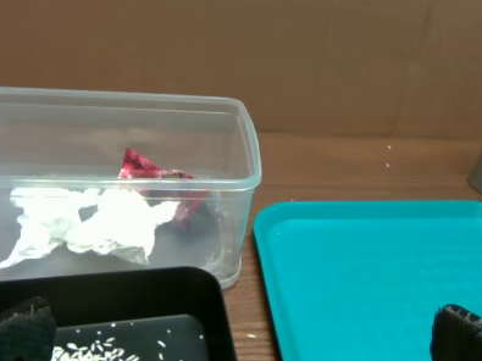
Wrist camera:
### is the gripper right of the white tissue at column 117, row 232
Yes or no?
Yes.

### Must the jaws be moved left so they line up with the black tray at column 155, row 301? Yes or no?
Yes.

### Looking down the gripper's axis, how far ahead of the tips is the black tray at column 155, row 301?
15.0cm.

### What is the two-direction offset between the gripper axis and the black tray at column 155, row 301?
6.5cm left and 13.5cm down.

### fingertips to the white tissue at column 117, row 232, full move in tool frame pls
9.6cm left, 9.5cm down and 18.1cm forward.

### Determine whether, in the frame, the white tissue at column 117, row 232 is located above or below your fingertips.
Above.

